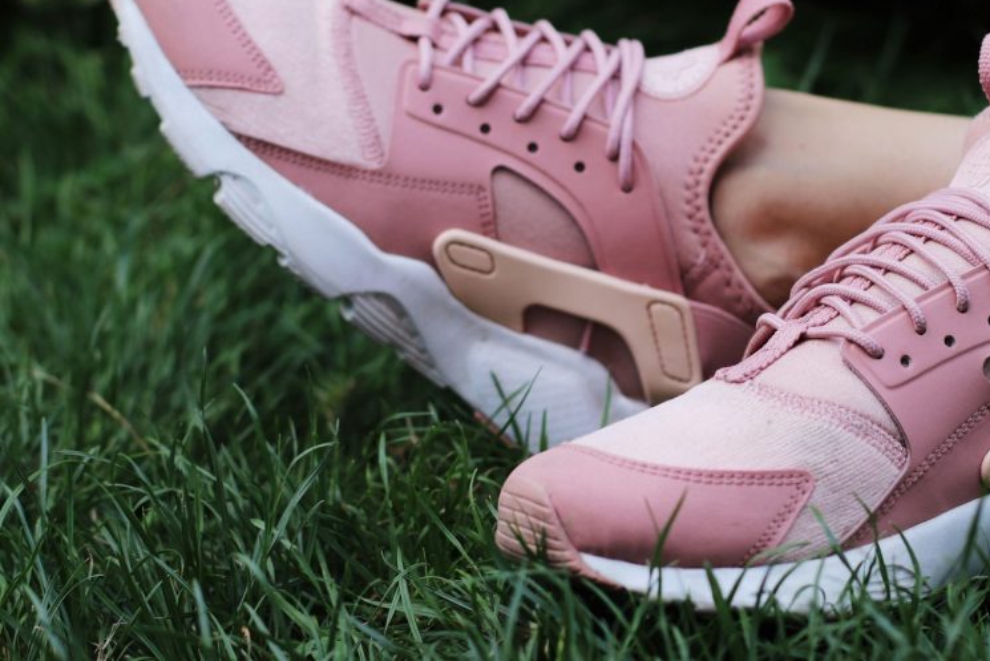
Question: Estimate the camera's range to the pink athletic shoe at (932, 406).
Answer: 71.1 cm

Question: Pick the farther one: the shoe toe cap at (643, 510) or point (670, 149).
Answer: point (670, 149)

Question: Under 100 cm from the camera, the rubber outsole at (970, 537)? Yes or no?
Answer: yes

Question: Checking: how far is point (416, 21) from my camera right now?
Answer: 85.2 cm

Question: Estimate the distance between the camera and point (548, 113).
Answer: 82.3 cm

Question: What is the true 3D distance from the pink athletic shoe at (932, 406) to the shoe toe cap at (643, 510)?
Answer: 10.4 cm

Question: Estimate the real-world distance between point (766, 169) and the rubber outsole at (970, 537).
Answer: 19.7 cm

